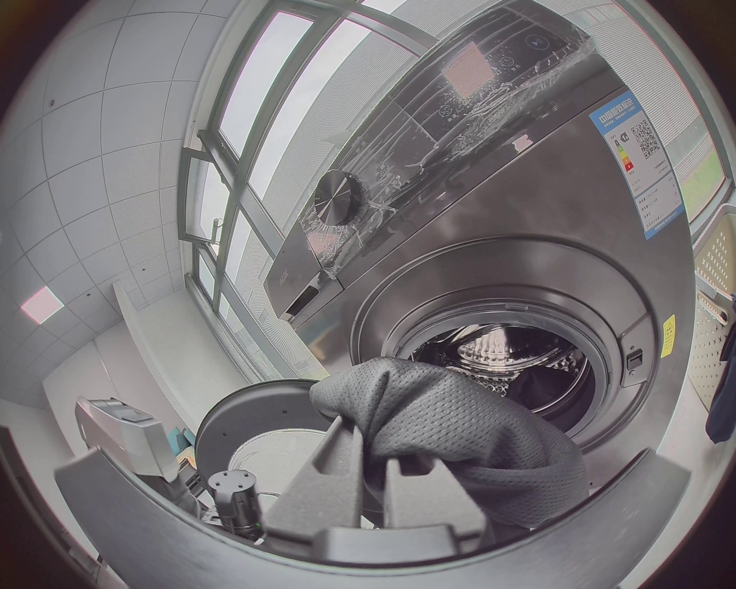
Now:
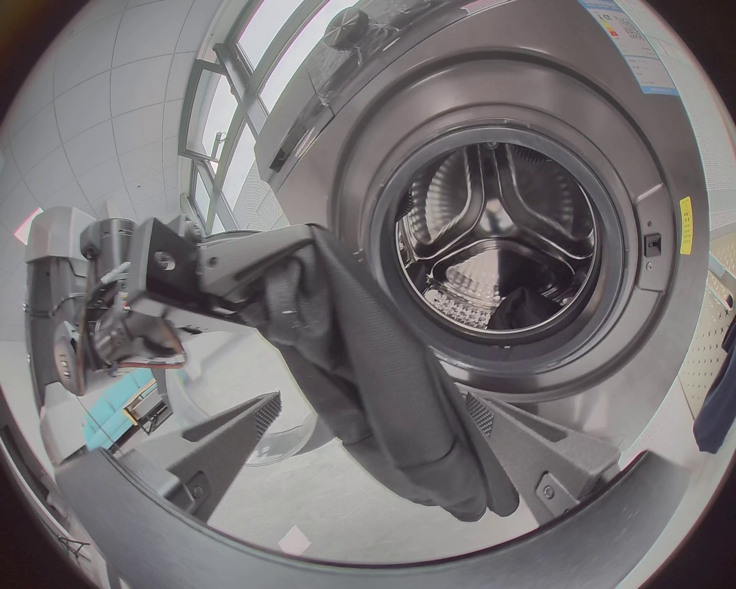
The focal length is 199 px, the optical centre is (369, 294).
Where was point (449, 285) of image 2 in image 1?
[464, 360]
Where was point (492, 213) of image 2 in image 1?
hidden
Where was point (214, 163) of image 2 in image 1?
[214, 246]
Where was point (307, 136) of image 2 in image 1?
[320, 297]
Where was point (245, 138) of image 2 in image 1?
[240, 223]
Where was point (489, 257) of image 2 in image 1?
[496, 335]
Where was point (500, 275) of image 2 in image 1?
[508, 348]
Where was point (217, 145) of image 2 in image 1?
[216, 230]
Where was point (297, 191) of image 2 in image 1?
[318, 335]
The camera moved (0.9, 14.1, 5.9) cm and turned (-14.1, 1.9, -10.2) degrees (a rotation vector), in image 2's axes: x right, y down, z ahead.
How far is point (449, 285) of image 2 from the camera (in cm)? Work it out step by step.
In image 1: (464, 360)
Lens distortion: too large to triangulate
Depth by eye: about 56.2 cm
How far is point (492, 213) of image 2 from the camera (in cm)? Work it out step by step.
In image 1: hidden, so can't triangulate
Depth by eye: about 38.3 cm
